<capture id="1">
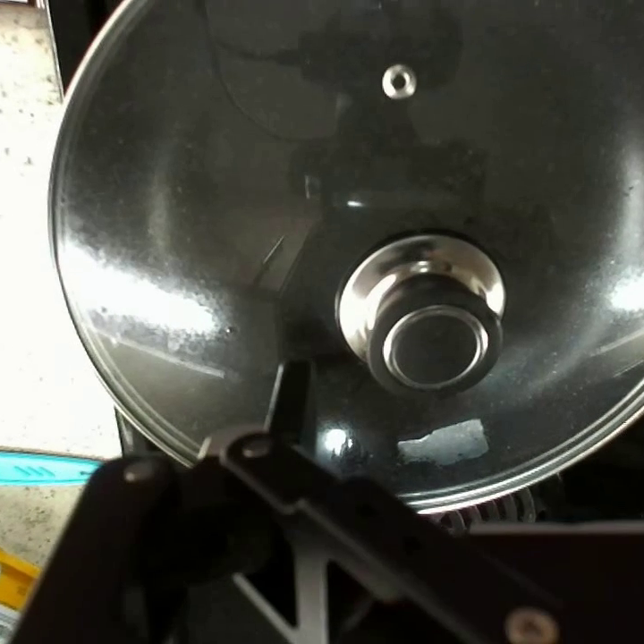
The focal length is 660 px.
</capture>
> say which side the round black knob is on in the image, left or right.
right
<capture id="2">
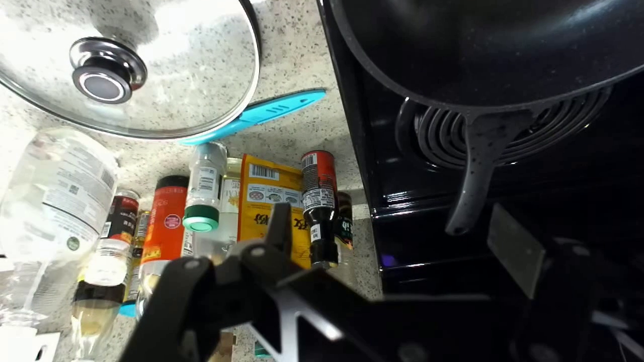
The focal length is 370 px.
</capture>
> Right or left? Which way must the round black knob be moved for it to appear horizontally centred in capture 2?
right
